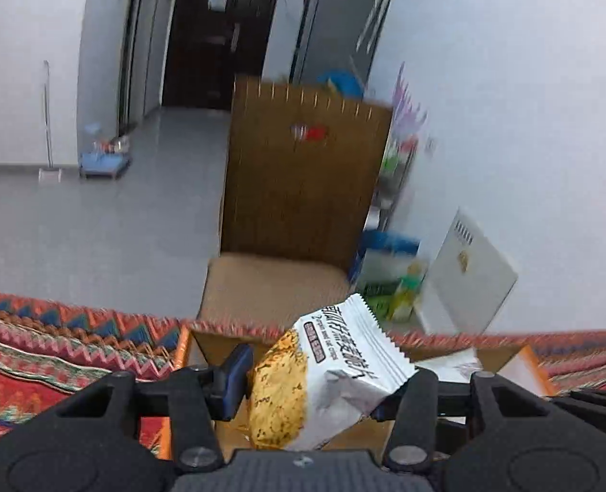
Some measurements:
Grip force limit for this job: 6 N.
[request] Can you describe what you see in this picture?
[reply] A gripper holds a snack packet over an open box on a red patterned cloth, with a brown chair, a white wall and a grey floor behind.
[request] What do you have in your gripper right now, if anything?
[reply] I am holding a white and yellow-brown snack packet.
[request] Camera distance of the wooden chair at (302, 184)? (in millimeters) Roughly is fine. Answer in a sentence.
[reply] From the viewpoint of this photo, the wooden chair at (302, 184) is 885 millimetres away.
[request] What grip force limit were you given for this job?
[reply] 6 N
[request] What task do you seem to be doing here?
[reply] I seem to be moving a snack packet into or out of an open box.
